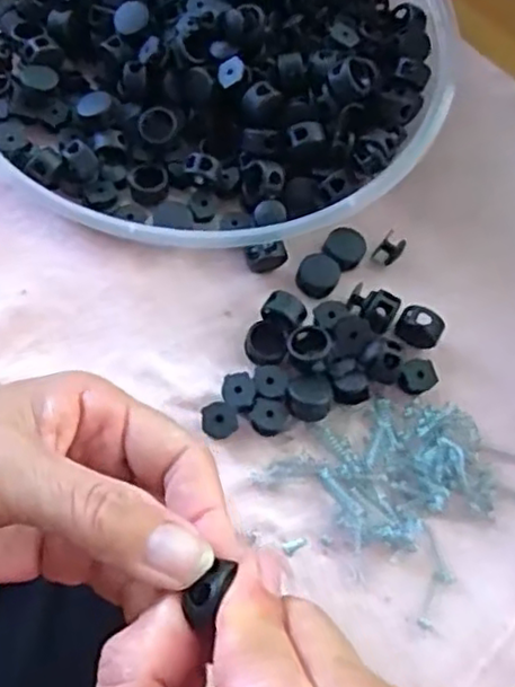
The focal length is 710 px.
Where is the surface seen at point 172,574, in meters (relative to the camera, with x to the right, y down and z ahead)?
(-0.023, 0.057, 0.184)

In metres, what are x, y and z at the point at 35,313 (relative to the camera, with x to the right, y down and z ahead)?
(-0.092, -0.013, 0.282)

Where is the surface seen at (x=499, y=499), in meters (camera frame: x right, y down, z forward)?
(0.087, 0.056, 0.290)

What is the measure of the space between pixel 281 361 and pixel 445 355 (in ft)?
0.225

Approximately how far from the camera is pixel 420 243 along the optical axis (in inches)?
12.58

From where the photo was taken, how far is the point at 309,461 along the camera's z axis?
282 mm

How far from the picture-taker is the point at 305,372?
0.943 ft

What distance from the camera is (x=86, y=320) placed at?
0.942 ft

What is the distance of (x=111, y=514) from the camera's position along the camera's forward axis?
0.186 m

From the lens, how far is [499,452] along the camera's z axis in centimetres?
29.6

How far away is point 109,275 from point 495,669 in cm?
19.9

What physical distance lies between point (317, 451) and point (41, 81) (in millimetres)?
199

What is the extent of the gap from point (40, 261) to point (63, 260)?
1.0 cm

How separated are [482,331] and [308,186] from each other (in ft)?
0.310

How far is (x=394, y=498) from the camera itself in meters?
0.279

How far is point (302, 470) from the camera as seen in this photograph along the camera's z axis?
0.281 metres

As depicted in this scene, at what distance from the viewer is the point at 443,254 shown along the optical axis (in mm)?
321
